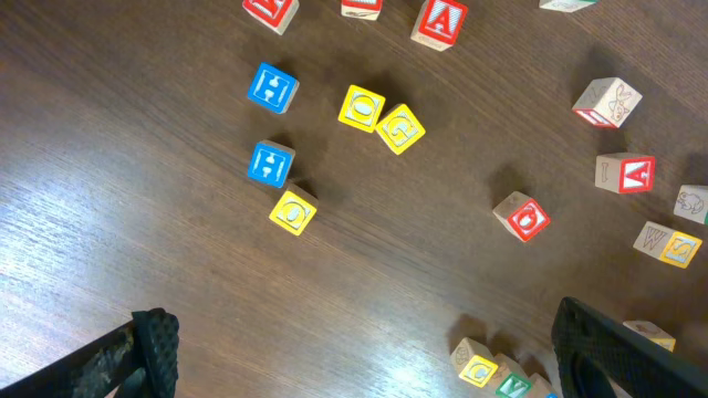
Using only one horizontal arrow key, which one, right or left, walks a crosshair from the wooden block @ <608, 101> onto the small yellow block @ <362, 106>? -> left
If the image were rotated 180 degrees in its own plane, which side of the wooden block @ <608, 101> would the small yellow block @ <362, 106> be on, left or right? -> right
